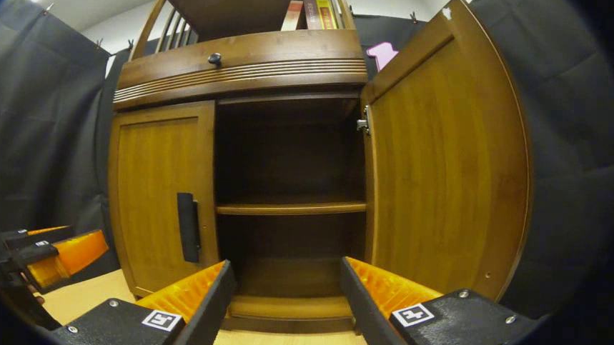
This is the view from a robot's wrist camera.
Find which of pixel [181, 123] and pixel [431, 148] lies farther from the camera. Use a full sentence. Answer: Measured from the camera, the farther of pixel [181, 123] and pixel [431, 148] is pixel [181, 123].
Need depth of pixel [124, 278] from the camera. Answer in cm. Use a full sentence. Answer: Pixel [124, 278] sits 56.7 centimeters from the camera.
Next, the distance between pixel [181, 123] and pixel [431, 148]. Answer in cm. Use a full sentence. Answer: distance from pixel [181, 123] to pixel [431, 148] is roughly 44.3 centimeters
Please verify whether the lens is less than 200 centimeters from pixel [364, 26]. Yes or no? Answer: Yes.
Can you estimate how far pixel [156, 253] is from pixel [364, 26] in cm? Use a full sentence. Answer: Taking depth into account, pixel [364, 26] and pixel [156, 253] are 142.5 centimeters apart.
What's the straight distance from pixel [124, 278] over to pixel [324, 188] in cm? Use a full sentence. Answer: From pixel [124, 278] to pixel [324, 188] it is 87.1 centimeters.
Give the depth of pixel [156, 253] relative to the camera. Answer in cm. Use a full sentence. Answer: Seen from the camera, pixel [156, 253] lies at a depth of 40.5 centimeters.
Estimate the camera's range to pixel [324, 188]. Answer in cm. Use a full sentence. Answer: The distance from the camera to pixel [324, 188] comes out to 79.5 centimeters.
